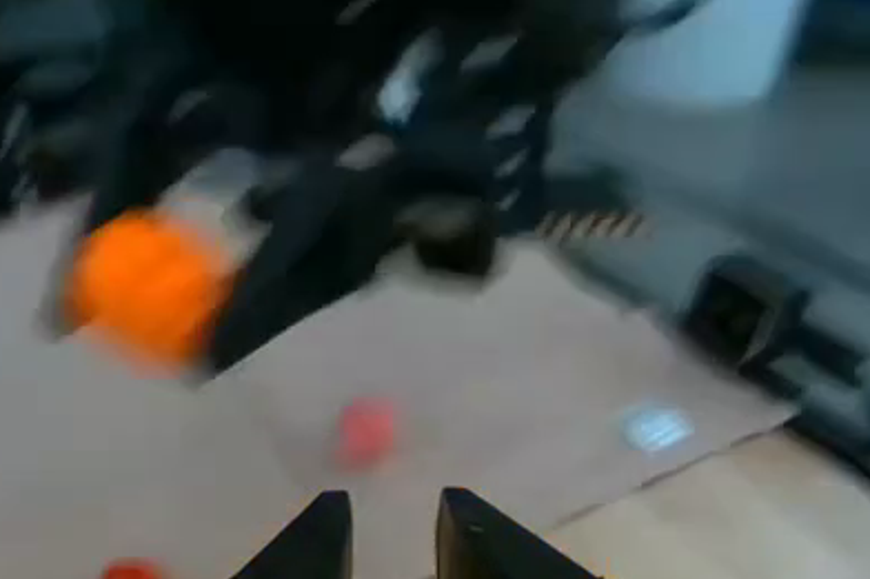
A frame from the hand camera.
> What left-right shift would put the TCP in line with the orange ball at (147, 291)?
Left: 6.6 cm
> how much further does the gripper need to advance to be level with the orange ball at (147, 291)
About 12.2 cm
